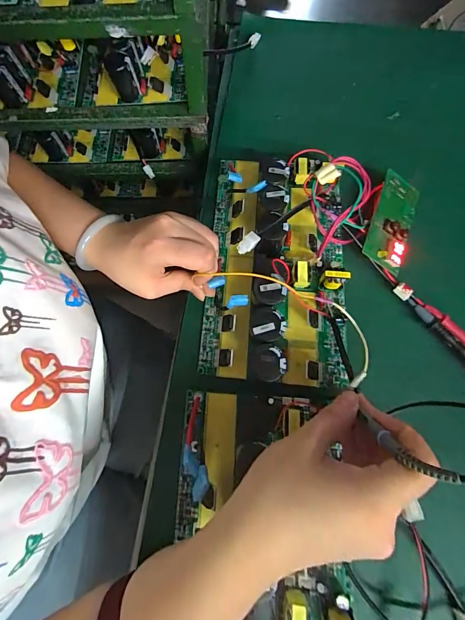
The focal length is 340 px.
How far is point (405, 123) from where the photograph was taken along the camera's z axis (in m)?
0.390

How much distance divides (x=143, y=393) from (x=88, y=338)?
27.7cm

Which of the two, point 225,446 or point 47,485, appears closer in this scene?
point 47,485

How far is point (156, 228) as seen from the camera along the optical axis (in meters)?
0.274

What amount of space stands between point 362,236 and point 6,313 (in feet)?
1.061

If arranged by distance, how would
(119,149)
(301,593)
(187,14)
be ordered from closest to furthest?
1. (187,14)
2. (301,593)
3. (119,149)

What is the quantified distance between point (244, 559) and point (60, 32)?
1.403 ft

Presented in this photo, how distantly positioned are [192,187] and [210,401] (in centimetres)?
30.9

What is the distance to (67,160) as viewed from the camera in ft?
1.569

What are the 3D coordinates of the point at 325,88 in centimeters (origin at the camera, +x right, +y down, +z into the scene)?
(12.5, -30.3, 40.2)

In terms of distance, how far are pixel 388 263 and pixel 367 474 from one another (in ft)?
0.649

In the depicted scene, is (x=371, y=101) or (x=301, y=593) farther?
(x=371, y=101)

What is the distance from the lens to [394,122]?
39.3 centimetres

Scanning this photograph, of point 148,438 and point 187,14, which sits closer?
point 187,14

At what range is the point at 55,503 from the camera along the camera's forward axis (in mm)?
257

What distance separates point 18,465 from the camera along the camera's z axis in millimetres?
236

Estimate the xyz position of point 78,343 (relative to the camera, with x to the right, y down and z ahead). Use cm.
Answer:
(-12.7, 2.0, 28.0)

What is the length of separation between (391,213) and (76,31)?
1.169ft

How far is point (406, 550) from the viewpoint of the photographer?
33.2cm

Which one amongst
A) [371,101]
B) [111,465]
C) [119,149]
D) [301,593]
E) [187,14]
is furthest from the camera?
[111,465]

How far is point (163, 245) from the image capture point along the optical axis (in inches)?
10.68

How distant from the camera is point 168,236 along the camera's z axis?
10.84 inches

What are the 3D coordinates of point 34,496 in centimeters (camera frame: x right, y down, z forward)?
(-12.9, 11.1, 24.3)
